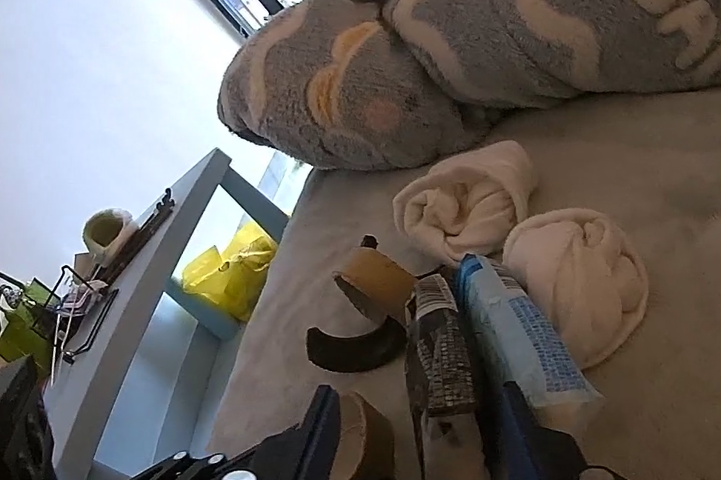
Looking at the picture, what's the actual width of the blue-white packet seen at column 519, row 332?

The blue-white packet seen at column 519, row 332: about 0.9 inches.

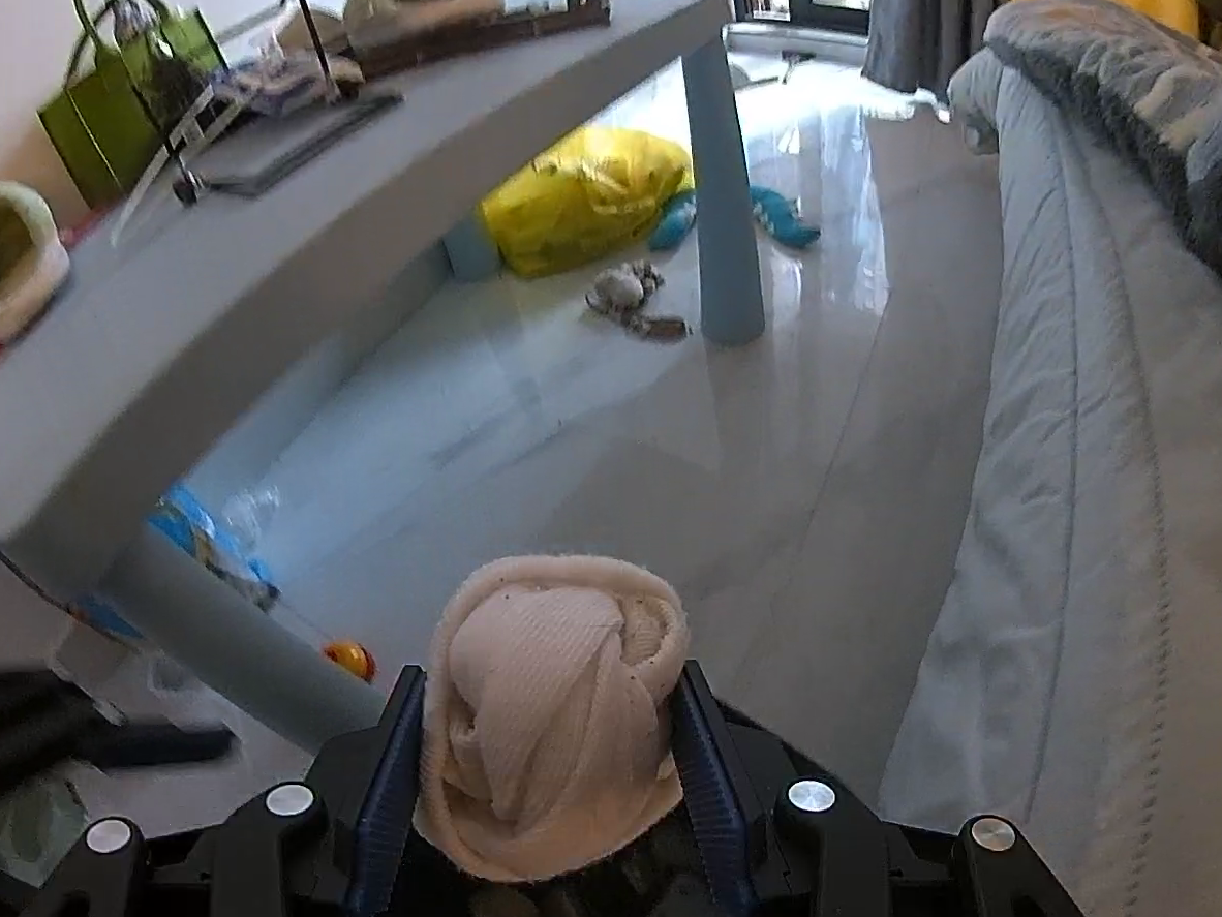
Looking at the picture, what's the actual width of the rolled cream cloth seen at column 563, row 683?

The rolled cream cloth seen at column 563, row 683: about 1.6 inches.

